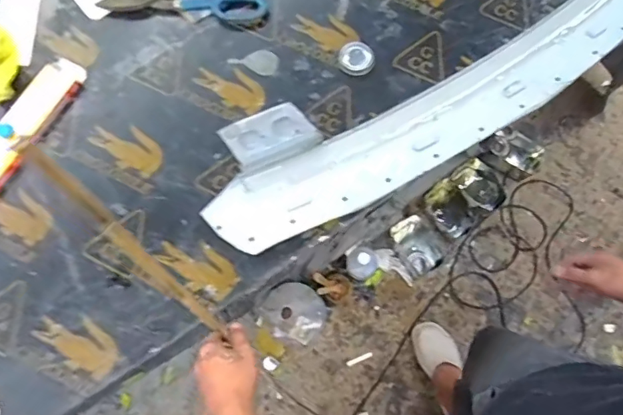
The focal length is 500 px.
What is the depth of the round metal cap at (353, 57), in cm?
74.6
